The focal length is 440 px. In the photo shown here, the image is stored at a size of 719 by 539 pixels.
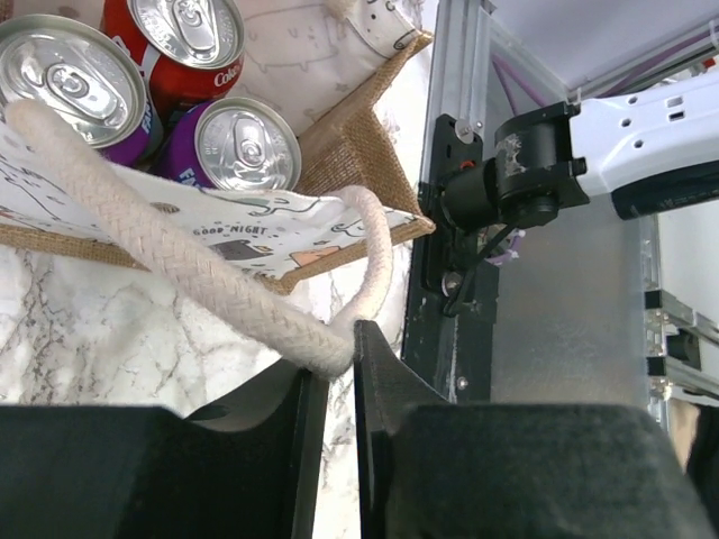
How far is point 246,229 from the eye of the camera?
0.203 meters

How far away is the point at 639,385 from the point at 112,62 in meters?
0.770

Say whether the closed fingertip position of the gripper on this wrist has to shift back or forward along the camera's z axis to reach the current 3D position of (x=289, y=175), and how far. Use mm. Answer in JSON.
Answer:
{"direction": "forward", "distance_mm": 73}

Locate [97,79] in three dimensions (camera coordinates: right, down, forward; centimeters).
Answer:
(-10.8, -7.9, 17.6)

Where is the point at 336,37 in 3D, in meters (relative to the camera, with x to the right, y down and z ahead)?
(-0.016, -0.138, 0.253)

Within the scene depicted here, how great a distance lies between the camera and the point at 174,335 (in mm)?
286

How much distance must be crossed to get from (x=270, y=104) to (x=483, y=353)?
1.039ft

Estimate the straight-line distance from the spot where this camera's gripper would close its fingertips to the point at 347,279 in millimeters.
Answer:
227

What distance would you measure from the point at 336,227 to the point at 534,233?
0.417 metres

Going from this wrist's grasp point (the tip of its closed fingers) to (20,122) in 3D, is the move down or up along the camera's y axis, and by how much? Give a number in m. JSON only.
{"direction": "up", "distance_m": 0.057}

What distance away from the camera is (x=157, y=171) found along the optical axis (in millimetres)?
215

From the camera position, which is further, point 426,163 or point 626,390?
point 626,390

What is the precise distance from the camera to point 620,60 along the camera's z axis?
0.622 metres

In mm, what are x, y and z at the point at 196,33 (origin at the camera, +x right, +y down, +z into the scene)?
(-78, -113, 203)

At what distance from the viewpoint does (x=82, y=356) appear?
25.4cm

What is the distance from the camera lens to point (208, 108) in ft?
0.658

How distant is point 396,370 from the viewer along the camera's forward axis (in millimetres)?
98

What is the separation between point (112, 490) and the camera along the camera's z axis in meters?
0.030

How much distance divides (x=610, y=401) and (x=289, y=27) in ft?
2.028

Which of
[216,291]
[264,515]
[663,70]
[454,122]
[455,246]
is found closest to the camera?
[264,515]

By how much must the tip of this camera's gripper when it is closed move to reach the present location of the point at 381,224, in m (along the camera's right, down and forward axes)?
(0.014, -0.038, 0.020)

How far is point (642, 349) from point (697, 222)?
4.829ft

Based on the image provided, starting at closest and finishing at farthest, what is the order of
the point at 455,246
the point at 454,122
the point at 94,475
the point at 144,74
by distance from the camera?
1. the point at 94,475
2. the point at 144,74
3. the point at 455,246
4. the point at 454,122

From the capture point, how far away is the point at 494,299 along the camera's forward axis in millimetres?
486

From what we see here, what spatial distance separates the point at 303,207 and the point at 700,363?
947mm

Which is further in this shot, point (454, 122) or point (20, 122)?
point (454, 122)

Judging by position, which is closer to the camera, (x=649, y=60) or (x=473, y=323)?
(x=473, y=323)
